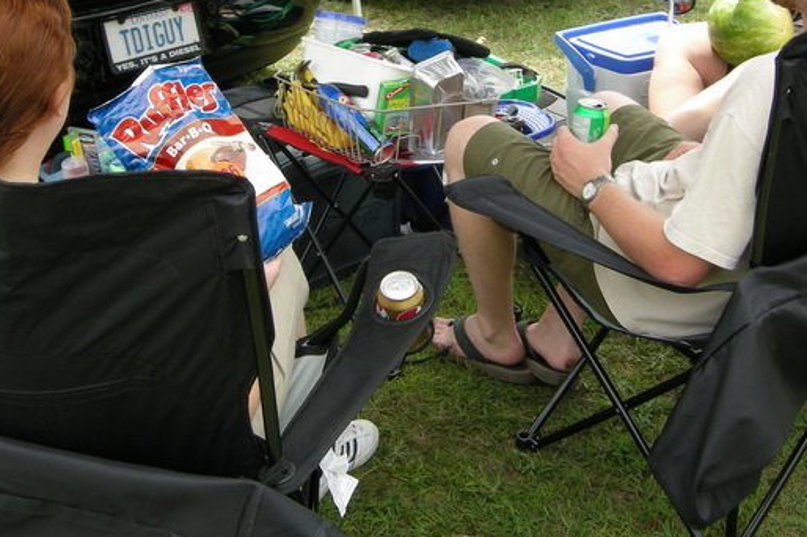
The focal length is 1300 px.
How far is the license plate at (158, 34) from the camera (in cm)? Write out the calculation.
Endpoints: (106, 48), (199, 28)
Real span ~ 28.4 cm
Span in the image = sqrt((199 - 106)**2 + (48 - 28)**2) = 95 px
Distance = focal length * real span / span in the image = 1300 * 28.4 / 95 = 388.6 cm
